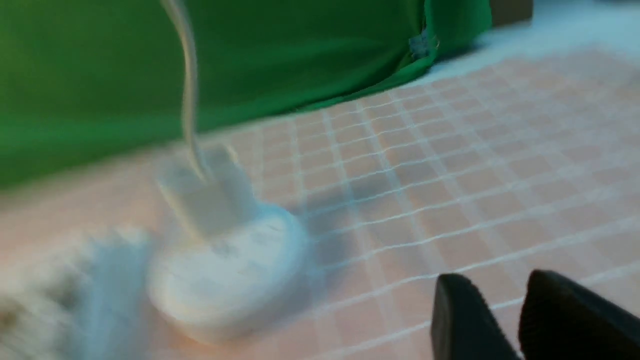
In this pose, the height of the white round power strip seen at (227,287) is 0.029 metres.
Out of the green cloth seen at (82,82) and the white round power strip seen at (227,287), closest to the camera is the white round power strip.
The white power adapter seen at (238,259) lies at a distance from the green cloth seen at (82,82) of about 0.406 metres.
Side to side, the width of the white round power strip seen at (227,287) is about 0.129 metres.
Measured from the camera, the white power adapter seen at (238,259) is 0.369 metres away.
